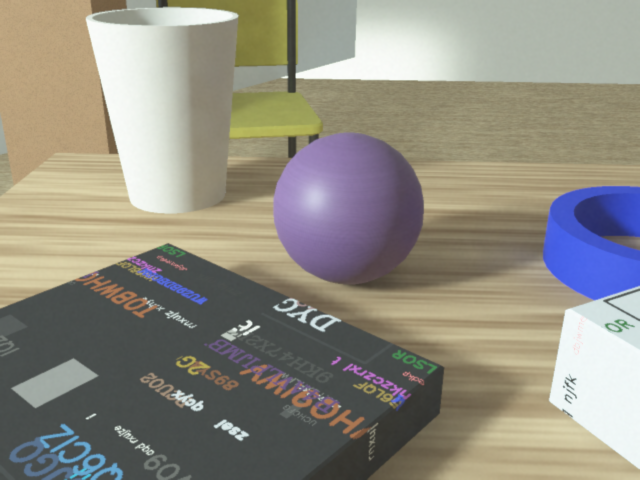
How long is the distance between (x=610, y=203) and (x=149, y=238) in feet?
0.782

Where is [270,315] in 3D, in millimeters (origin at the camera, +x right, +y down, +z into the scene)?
(-18, 27, 250)

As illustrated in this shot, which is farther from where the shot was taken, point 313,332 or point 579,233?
point 579,233

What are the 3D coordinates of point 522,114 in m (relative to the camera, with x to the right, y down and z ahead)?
(1.117, -0.692, 3.823)

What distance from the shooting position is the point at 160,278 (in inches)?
10.81

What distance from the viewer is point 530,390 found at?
0.800 feet

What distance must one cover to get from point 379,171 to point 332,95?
4.009 m

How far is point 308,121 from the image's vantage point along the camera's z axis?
1.890 meters

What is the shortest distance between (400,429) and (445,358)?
0.187 ft

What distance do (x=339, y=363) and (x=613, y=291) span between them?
14.0 centimetres

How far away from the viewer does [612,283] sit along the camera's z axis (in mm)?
294

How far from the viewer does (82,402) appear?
0.668ft

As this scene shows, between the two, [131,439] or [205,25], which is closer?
[131,439]

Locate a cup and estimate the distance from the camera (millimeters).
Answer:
(169, 101), 355 millimeters

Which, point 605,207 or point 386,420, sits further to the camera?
point 605,207

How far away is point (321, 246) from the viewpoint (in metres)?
0.281

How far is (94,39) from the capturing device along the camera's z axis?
354mm

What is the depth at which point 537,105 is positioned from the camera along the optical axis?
4016 millimetres
